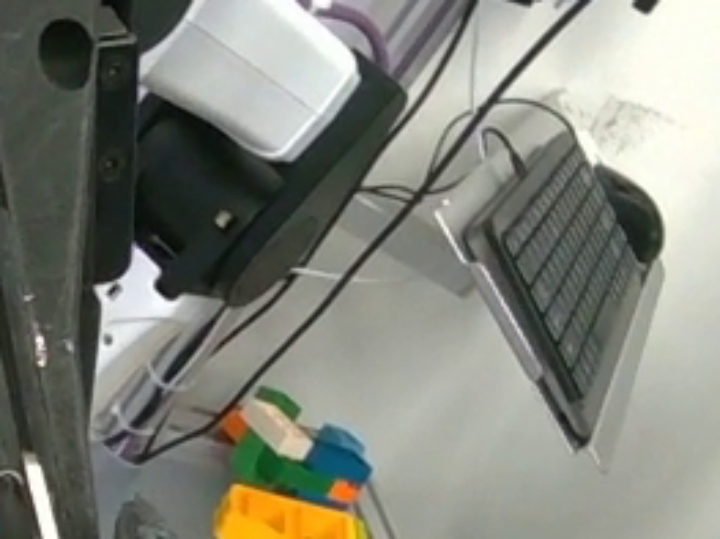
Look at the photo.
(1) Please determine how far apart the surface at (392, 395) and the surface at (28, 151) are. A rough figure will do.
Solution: 1182 mm
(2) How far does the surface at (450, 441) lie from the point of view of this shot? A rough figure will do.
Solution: 1414 mm
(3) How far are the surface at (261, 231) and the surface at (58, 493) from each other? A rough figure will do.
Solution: 381 mm
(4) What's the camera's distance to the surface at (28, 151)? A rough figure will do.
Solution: 156 mm
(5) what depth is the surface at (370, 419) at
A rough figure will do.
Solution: 1337 mm
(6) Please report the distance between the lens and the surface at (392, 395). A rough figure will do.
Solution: 1325 mm
